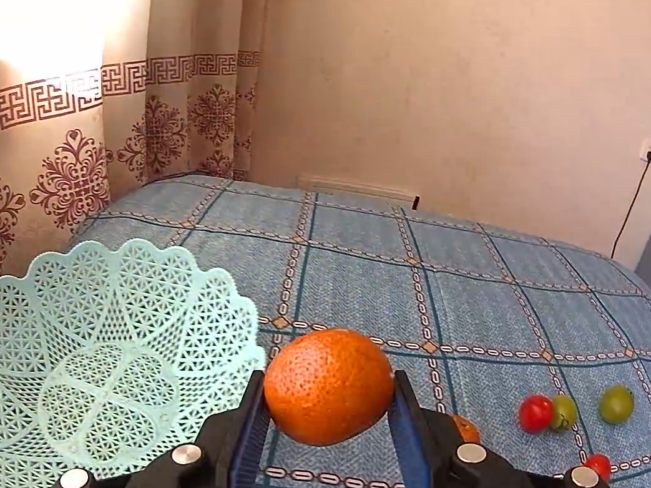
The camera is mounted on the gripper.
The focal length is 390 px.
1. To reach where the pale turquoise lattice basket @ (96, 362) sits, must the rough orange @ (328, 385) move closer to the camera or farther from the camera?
farther
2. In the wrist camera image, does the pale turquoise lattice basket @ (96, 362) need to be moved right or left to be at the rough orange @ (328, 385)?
right
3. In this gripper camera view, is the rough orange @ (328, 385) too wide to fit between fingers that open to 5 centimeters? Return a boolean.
false
